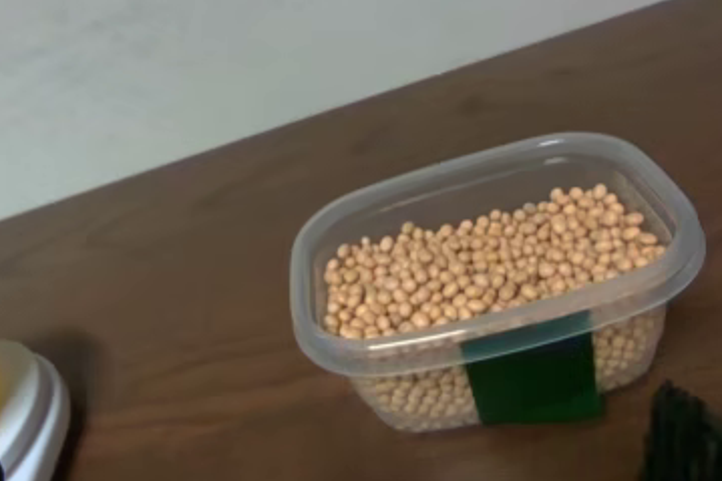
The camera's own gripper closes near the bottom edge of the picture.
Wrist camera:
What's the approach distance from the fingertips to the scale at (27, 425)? around 19 cm
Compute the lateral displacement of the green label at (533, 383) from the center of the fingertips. 9 cm right
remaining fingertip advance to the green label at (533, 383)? around 13 cm
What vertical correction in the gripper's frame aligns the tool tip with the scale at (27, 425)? 15 cm down
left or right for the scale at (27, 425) left
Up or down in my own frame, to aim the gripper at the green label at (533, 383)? down
